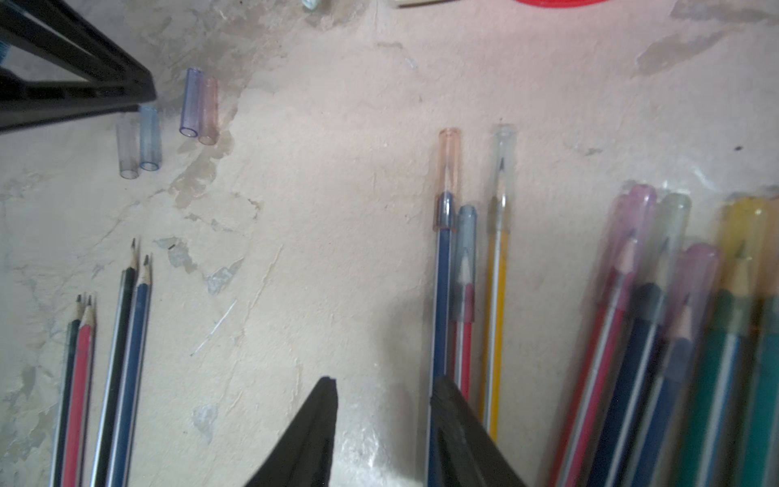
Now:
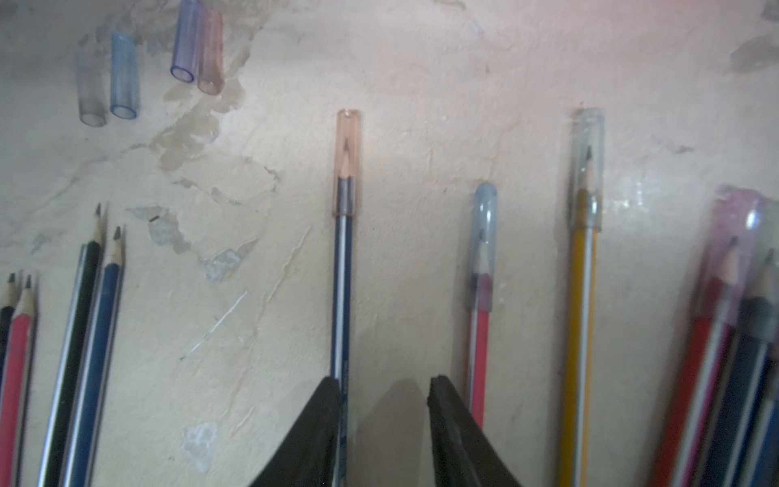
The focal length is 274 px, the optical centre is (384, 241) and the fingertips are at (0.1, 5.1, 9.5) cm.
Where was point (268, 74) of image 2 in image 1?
[251, 124]
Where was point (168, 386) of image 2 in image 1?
[182, 376]
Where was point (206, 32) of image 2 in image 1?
[204, 96]
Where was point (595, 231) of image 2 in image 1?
[504, 233]
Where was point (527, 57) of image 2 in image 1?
[454, 84]
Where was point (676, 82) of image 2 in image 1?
[586, 90]
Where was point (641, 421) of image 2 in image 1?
[551, 398]
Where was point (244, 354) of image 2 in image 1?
[235, 349]
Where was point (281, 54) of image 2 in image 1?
[260, 106]
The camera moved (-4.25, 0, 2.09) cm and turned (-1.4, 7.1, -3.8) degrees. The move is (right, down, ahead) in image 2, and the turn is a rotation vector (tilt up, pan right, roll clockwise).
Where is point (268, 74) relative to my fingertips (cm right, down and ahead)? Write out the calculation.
Same point in image 1: (251, 124)
Lens distortion: small
Without the rotation = (251, 124) rotated by (1.4, -7.1, 3.8) degrees = (213, 97)
Parallax in x = 213 − 268 = -55 px
Pixels from centre = 213 − 384 = -171 px
Depth = (focal length × move right − pixels from centre × move ahead) / parallax = (274 × (-4.25) − (-171) × 2.09) / (-55) = (-1164.5 − (-357.39)) / (-55) = -807.11 / (-55) = 14.7 cm
Right of the camera ≈ -6.2 cm
Down from the camera ≈ -8.4 cm
Offset = (right, down, depth) − fingertips = (-6.2, -8.4, 14.7) − (0.1, 5.1, 9.5) = (-6.3, -13.5, 5.2) cm
Between the fingers? no
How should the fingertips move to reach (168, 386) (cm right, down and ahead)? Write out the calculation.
Same point in image 1: (182, 376)
Lens distortion: small
Without the rotation = (182, 376) rotated by (1.4, -7.1, 3.8) degrees = (117, 366)
Parallax in x = 117 − 168 = -51 px
Pixels from centre = 117 − 384 = -267 px
Depth = (focal length × move right − pixels from centre × move ahead) / parallax = (274 × (-4.25) − (-267) × 2.09) / (-51) = (-1164.5 − (-558.03)) / (-51) = -606.47 / (-51) = 11.9 cm
Right of the camera ≈ -9.4 cm
Down from the camera ≈ 5.8 cm
Offset = (right, down, depth) − fingertips = (-9.4, 5.8, 11.9) − (0.1, 5.1, 9.5) = (-9.5, 0.7, 2.4) cm
Between the fingers? no
